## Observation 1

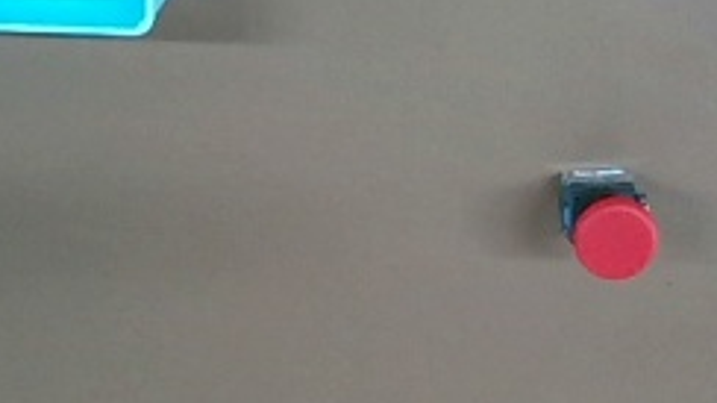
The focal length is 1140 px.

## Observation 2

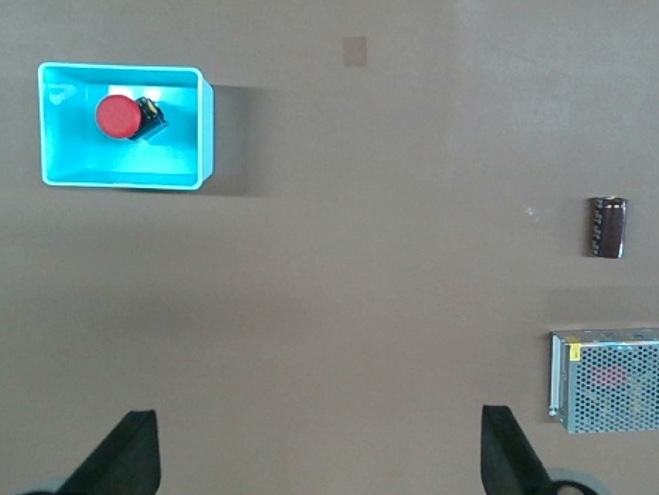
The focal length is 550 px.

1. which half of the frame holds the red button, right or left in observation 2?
left
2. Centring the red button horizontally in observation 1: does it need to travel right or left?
left
